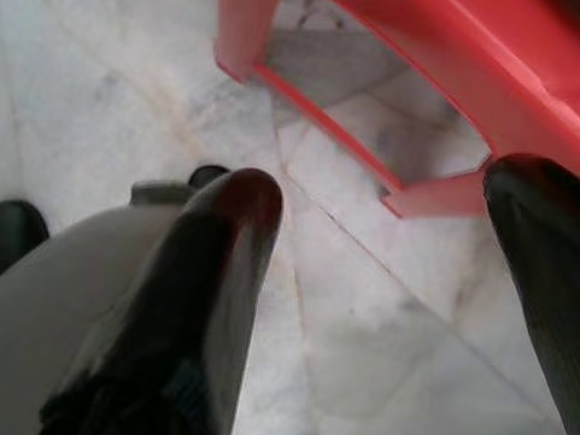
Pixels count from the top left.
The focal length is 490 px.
Out of the red plastic stool at (447, 34) and pixel (367, 329), the one further from the camera is pixel (367, 329).
Of pixel (388, 286) and pixel (568, 129), the more remote from the camera is pixel (388, 286).
The distance between the lens and pixel (95, 160) is 63 cm.
From the viewpoint of this photo, pixel (40, 230) is 63 cm away.
Pixel (381, 29) lies at roughly 22 cm from the camera.
The estimated depth of pixel (468, 148) from the camera is 64 cm.
